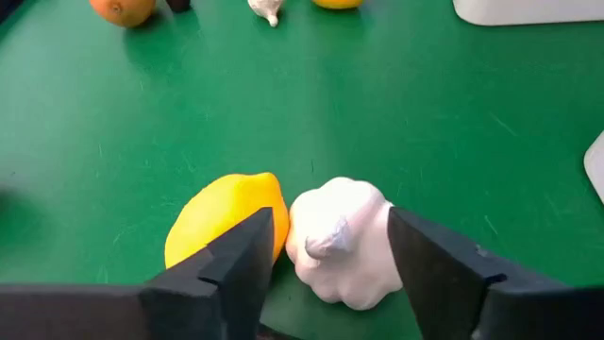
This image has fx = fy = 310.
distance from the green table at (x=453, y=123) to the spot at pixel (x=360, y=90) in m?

0.069 metres

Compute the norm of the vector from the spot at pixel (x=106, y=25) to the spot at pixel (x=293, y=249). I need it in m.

0.322 metres

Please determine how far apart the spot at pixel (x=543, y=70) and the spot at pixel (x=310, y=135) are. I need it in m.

0.177 metres

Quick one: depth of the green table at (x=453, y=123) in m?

0.204 metres

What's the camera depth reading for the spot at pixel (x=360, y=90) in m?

0.228 metres

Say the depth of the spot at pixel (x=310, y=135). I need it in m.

0.210 metres

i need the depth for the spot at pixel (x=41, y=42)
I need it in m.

0.306 metres

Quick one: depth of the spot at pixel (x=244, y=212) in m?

0.132 metres

